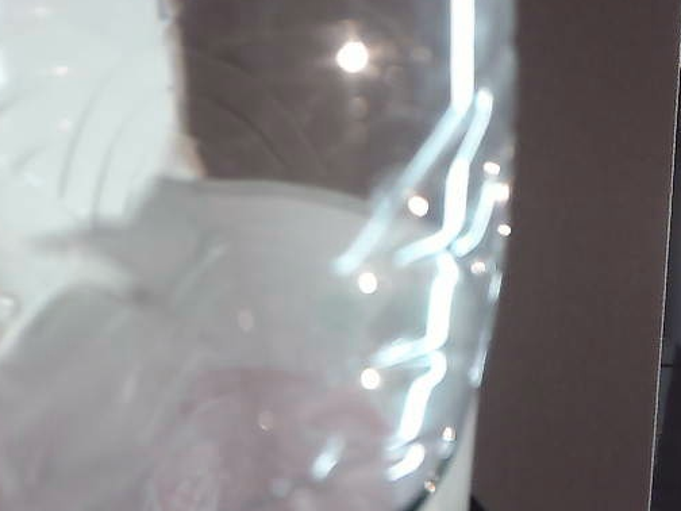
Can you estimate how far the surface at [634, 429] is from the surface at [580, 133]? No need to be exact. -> 172 millimetres
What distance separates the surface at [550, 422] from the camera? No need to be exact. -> 361 millimetres
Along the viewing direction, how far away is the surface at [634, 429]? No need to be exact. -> 365 millimetres
